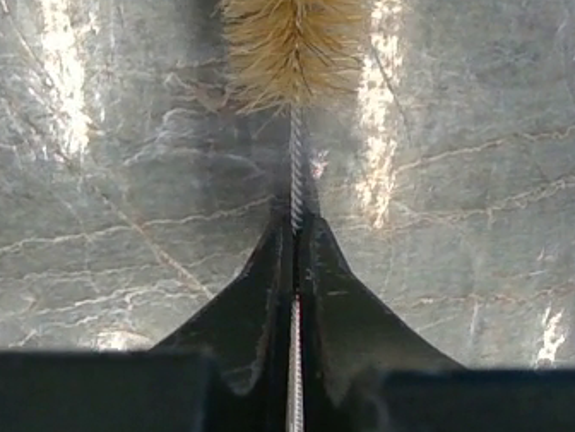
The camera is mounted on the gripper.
Q1. Quick one: the point at [69, 93] nearer the lens than the point at [545, 242]? True or false?
A1. True

Q2. How far is the point at [363, 273] from me, looking through this camera in cm?
A2. 16.1

Q3. What depth would a depth sensor at the camera report for the point at [368, 316] in cm?
A3. 9.2

Q4. When you look at this picture and think about how far things are from the camera, which would you say is nearer, the point at [219, 395] or the point at [312, 60]?
A4. point at [219, 395]

Q5. How far does the camera sit from the point at [47, 72] in cm?
A5. 12.8

